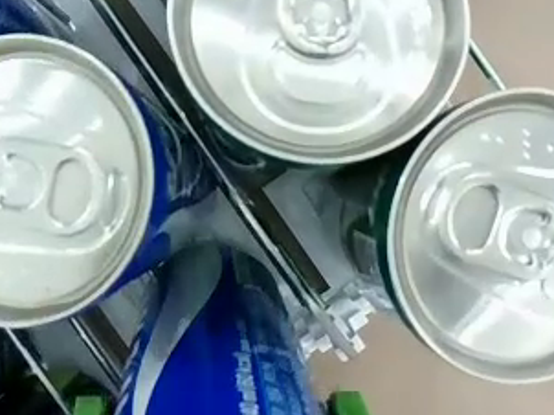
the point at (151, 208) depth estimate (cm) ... 11.4
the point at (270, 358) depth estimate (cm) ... 13.6
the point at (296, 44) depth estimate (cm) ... 10.9
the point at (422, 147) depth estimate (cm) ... 10.8
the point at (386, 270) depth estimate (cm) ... 11.3
